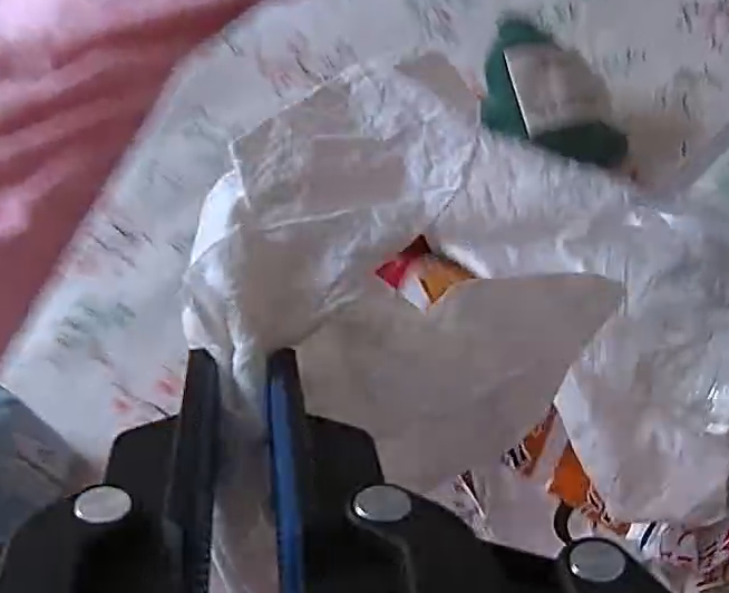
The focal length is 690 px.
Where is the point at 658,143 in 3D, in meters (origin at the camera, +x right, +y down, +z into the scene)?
(0.121, -0.057, 0.255)

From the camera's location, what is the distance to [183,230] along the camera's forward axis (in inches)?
11.77

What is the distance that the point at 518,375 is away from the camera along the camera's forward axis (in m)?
0.149

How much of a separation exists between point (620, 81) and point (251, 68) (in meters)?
0.198

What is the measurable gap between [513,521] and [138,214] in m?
0.226

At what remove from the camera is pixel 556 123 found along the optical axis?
244mm

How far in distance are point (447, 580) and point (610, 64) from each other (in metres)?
0.277

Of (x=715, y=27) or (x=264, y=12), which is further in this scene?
(x=264, y=12)

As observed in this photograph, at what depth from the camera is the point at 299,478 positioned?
8.5 centimetres

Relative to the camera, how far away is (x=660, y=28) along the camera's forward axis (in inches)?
11.48

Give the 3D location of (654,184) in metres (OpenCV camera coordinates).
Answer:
(0.112, -0.039, 0.244)

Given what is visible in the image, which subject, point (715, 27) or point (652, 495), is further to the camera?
point (715, 27)

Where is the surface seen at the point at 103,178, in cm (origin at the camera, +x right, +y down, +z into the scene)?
(-13.8, -6.1, 34.2)

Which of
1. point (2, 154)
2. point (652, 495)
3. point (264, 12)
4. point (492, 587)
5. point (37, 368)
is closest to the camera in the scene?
point (492, 587)

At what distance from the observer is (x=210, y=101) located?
0.353 m

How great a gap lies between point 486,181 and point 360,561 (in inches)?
5.95

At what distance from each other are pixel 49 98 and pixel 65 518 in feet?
1.147

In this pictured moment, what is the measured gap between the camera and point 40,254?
315mm

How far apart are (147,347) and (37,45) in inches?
9.78

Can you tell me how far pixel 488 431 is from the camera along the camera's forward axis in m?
0.148

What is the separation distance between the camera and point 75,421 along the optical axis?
0.245 meters

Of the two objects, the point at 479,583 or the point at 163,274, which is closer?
the point at 479,583

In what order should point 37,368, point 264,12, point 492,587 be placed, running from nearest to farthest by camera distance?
point 492,587
point 37,368
point 264,12
